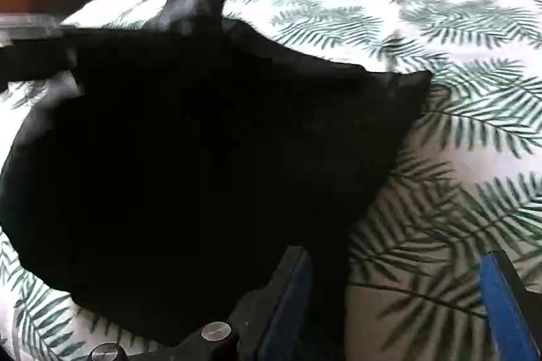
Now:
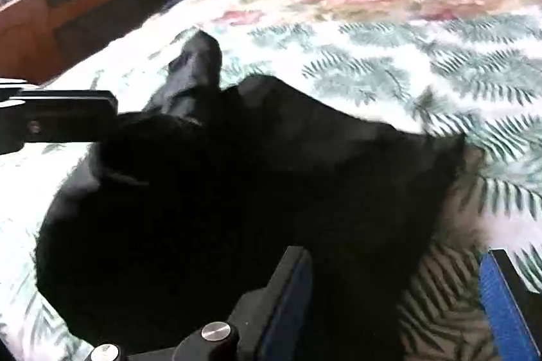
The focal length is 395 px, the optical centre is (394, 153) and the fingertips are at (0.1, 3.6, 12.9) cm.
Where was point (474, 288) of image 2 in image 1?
[433, 219]
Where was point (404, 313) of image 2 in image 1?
[358, 243]
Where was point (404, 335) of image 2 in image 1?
[357, 265]
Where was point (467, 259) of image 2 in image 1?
[428, 190]
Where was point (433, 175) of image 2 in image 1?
[398, 113]
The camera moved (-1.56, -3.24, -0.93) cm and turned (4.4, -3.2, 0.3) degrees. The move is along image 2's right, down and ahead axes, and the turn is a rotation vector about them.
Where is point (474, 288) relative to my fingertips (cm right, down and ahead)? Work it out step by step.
Same point in image 1: (433, 219)
Lens distortion: too large to triangulate
Depth ≈ 26.3 cm
Right of the camera ≈ 5.7 cm
Down from the camera ≈ 9.5 cm
Offset = (right, down, depth) − fingertips = (5.7, 9.5, 26.3) − (0.1, 3.6, 12.9) = (5.6, 5.9, 13.4) cm
Is that point where the fingertips would close? no
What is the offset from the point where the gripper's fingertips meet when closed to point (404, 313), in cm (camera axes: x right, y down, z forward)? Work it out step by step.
Same point in image 1: (358, 243)
Lens distortion: too large to triangulate
Depth ≈ 25.0 cm
Right of the camera ≈ 0.7 cm
Down from the camera ≈ 10.7 cm
Offset = (right, down, depth) − fingertips = (0.7, 10.7, 25.0) − (0.1, 3.6, 12.9) = (0.6, 7.1, 12.1) cm
Is that point where the fingertips would close? no
